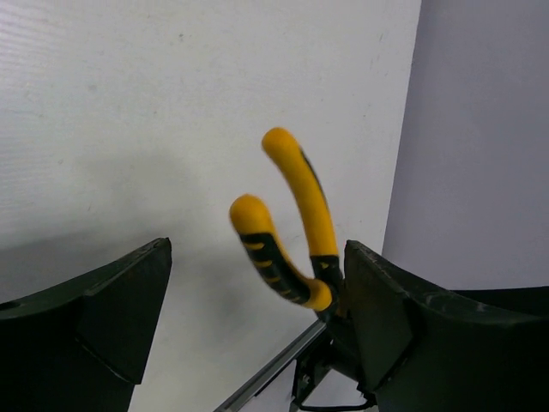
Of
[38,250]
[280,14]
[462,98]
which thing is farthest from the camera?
[462,98]

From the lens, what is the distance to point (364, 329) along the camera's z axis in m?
0.12

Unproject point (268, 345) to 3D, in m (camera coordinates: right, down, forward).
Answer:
(0.001, 0.165, 0.407)

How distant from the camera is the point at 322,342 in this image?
520 mm

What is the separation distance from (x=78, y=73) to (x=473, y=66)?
25.24 inches

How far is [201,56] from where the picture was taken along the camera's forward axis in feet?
0.77

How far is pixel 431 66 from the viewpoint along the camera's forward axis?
622 mm

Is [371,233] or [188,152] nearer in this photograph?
[188,152]

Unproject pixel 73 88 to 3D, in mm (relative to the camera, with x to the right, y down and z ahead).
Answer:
(-102, -63, 175)

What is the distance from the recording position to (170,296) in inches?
10.30

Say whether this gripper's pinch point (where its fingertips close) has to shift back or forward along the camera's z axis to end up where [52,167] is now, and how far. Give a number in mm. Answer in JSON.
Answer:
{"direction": "forward", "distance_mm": 26}

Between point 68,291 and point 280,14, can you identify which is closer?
point 68,291

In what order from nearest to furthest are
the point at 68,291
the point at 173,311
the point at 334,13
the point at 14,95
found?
the point at 68,291, the point at 14,95, the point at 173,311, the point at 334,13

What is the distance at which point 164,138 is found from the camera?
22.6 cm

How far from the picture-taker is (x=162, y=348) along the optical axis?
0.27 metres

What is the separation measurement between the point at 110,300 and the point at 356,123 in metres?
0.43

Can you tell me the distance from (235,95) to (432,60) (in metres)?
0.52

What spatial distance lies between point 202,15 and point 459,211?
0.61 metres

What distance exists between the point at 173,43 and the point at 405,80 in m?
0.51

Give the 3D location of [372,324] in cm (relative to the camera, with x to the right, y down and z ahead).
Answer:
(3.3, 3.6, 10.6)

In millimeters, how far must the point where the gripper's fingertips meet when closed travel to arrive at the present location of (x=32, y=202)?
119

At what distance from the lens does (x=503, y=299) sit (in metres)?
0.18

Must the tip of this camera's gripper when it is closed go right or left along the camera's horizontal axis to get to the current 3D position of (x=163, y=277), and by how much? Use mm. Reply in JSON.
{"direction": "left", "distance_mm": 38}

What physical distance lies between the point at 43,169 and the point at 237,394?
313 millimetres

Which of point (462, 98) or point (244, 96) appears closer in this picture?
point (244, 96)

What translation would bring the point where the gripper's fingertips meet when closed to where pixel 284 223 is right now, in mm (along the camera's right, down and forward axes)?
(23, -1, 224)

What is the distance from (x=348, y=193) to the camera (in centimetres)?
49.9
